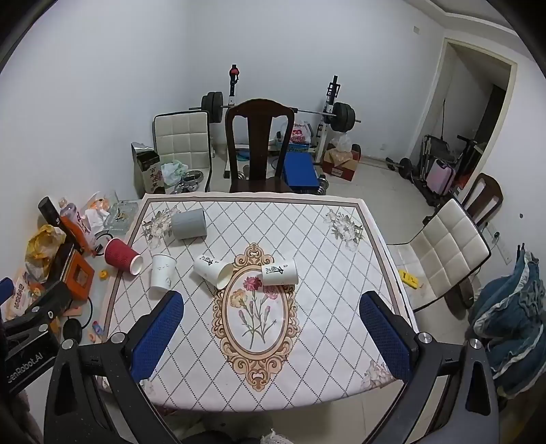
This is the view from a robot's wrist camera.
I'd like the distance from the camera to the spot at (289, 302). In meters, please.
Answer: 0.54
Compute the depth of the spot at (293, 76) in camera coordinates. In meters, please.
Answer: 1.80
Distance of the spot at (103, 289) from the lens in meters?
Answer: 0.48
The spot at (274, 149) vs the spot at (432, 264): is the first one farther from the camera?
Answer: yep
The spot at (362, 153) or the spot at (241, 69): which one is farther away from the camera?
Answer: spot at (362, 153)
